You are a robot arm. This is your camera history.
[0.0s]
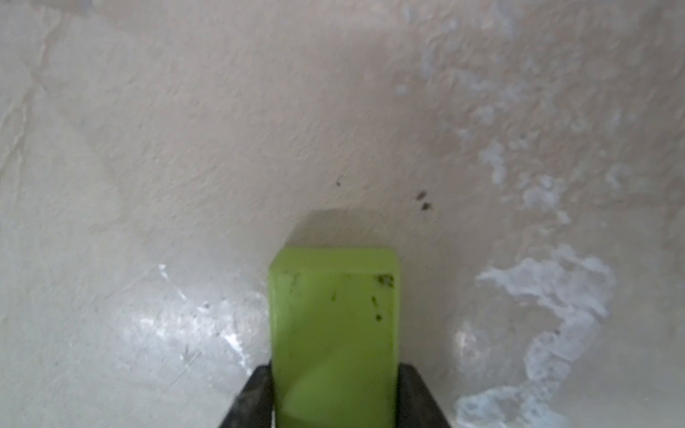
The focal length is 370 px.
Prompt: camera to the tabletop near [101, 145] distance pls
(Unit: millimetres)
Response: Close to 95 millimeters.

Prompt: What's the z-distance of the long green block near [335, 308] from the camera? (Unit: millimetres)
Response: Its depth is about 86 millimeters.

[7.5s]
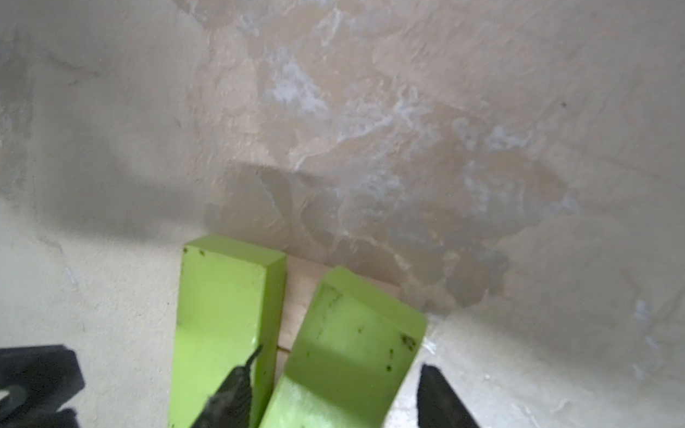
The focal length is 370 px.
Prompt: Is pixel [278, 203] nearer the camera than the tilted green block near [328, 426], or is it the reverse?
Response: It's the tilted green block near [328, 426].

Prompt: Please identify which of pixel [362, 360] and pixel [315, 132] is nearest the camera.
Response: It looks like pixel [362, 360] is nearer.

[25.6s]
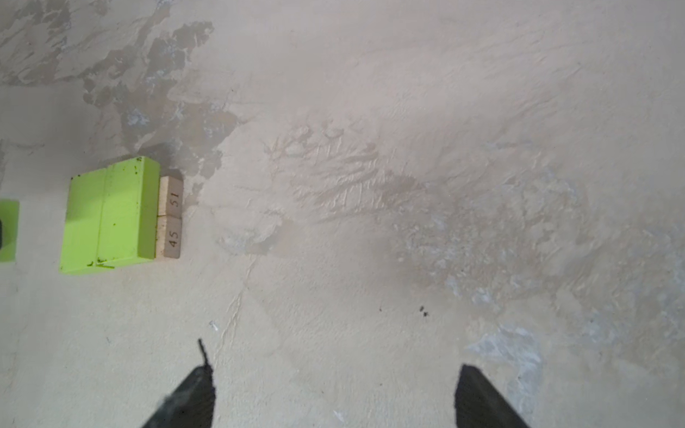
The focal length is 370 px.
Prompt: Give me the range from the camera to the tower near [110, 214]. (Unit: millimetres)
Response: Looks like 225 millimeters.

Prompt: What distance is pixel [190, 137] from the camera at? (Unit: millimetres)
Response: 258 millimeters, roughly.

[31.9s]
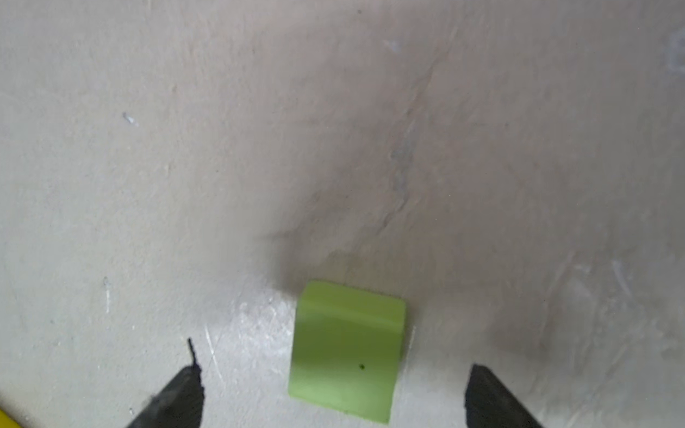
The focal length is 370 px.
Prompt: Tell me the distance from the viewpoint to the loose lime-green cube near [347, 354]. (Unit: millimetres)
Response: 104 millimeters.

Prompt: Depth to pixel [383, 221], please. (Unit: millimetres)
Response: Roughly 110 millimeters from the viewpoint.

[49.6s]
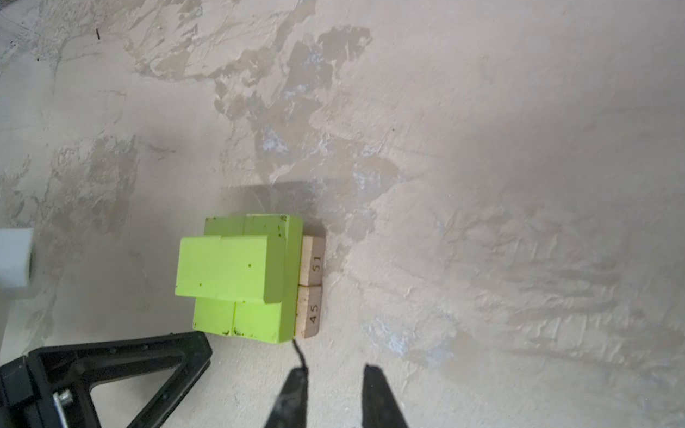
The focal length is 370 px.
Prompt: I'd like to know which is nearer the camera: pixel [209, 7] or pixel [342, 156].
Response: Looks like pixel [342, 156].

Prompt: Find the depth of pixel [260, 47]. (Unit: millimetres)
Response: 258 millimeters, roughly.

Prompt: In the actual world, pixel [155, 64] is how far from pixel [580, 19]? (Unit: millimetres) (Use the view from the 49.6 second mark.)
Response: The distance is about 313 millimeters.

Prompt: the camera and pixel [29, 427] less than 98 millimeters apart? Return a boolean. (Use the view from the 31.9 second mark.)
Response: False

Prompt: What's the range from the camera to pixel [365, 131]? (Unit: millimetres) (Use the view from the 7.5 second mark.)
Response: Close to 121 millimeters.

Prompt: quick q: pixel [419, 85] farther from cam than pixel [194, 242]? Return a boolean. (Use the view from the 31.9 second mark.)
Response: False

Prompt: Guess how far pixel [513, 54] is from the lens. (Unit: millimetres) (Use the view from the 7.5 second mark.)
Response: It's about 104 millimeters away.

